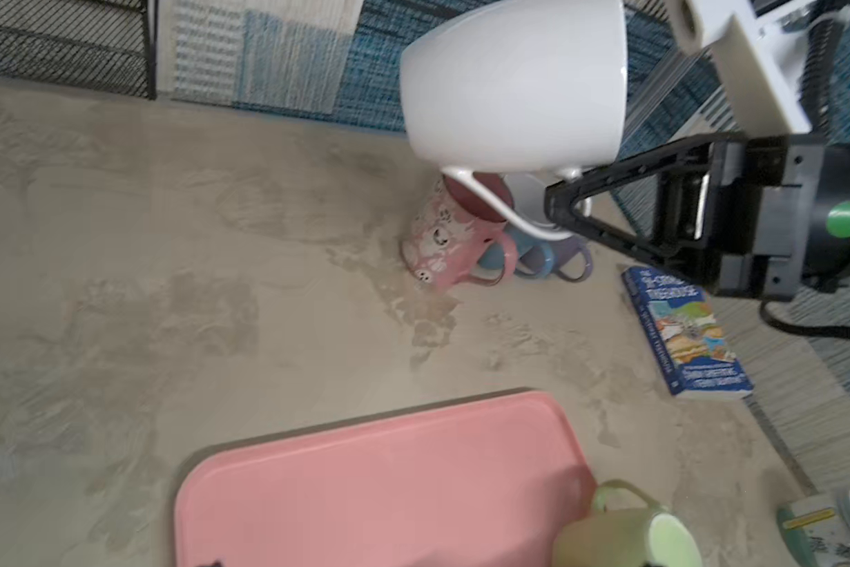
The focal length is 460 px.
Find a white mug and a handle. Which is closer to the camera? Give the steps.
White mug: pixel (516, 77), depth ≈ 20.7 cm
Handle: pixel (612, 483), depth ≈ 45.7 cm
Comparison: 20.7 < 45.7
Closer: white mug
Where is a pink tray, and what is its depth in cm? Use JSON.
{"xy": [373, 523], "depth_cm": 37.1}
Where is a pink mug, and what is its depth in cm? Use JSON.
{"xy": [456, 224], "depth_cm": 47.2}
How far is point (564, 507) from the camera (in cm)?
45.8
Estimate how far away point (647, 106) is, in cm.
86.5
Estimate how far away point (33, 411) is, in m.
0.318
